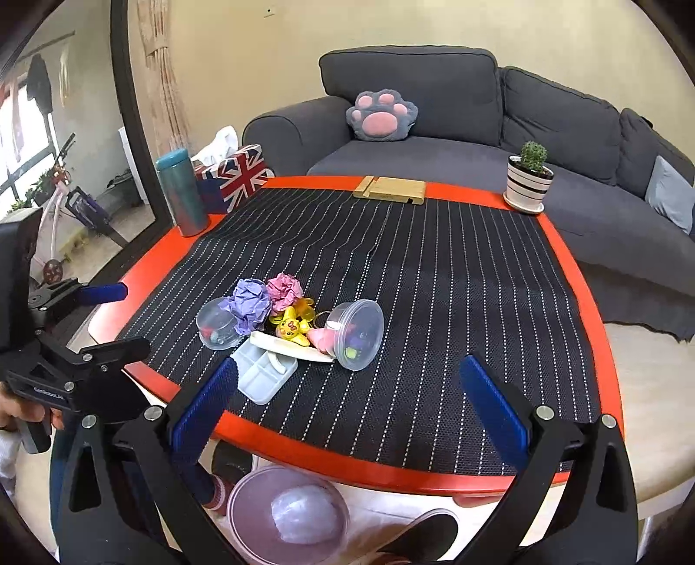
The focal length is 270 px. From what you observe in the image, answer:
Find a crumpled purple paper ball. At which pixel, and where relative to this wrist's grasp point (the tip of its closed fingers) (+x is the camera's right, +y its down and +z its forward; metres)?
[248, 302], offset (-0.091, -0.018, 0.103)

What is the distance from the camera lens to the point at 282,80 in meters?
1.000

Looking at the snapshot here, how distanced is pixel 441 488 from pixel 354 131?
114.5 cm

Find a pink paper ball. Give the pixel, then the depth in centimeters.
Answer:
(285,289), 25.4 centimeters

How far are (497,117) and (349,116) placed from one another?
0.637 metres

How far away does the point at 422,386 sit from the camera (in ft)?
0.686

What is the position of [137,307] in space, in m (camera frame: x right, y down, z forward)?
(-0.308, 0.038, 0.303)

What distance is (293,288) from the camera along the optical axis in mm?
251

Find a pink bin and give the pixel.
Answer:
(287,513)

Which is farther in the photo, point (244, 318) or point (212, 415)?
point (244, 318)

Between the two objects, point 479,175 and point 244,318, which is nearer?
point 244,318

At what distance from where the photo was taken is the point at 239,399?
207 mm

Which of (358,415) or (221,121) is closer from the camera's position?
(358,415)

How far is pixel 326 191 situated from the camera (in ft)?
1.673

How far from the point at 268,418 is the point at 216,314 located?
12.1 cm

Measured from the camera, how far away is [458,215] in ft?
1.351

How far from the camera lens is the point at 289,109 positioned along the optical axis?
70.7cm

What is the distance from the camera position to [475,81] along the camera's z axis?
2.506 feet

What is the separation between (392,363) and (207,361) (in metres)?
0.183

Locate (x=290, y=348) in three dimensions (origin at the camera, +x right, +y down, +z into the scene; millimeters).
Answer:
(-48, 57, 218)
